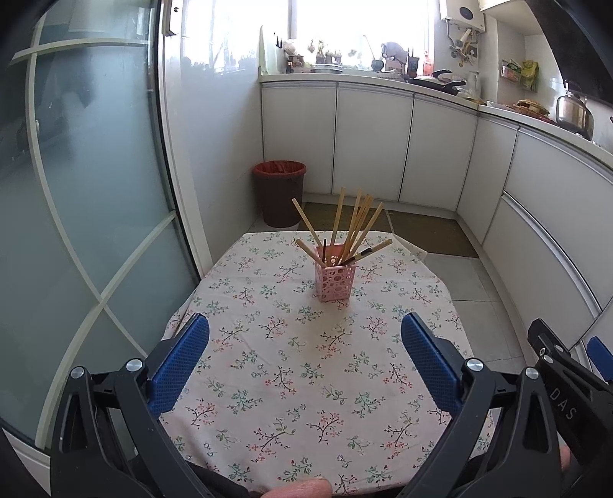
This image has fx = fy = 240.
Question: Is the floral cloth @ (291, 364) less than 80 centimeters out from the lens? Format: JSON
Answer: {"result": true}

Question: How far is the pink perforated holder @ (336, 279) from the floral cloth @ (291, 364)? Give it in centimeters. Format: JSON
Answer: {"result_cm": 19.0}

Question: Estimate the true distance between the surface at (371, 151) and the surface at (118, 214). Give it in centimeters. Format: JSON
Answer: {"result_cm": 119.7}

Question: Range to the pink perforated holder @ (336, 279)? Give it in centimeters. Format: JSON
Answer: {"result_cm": 47.3}

Question: Give me the range from the camera to the surface at (446, 206). Give it in centimeters. Format: JSON
Answer: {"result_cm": 127.3}

Question: Estimate depth: the surface at (465, 227). Give it in centimeters. Format: JSON
Answer: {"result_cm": 119.3}

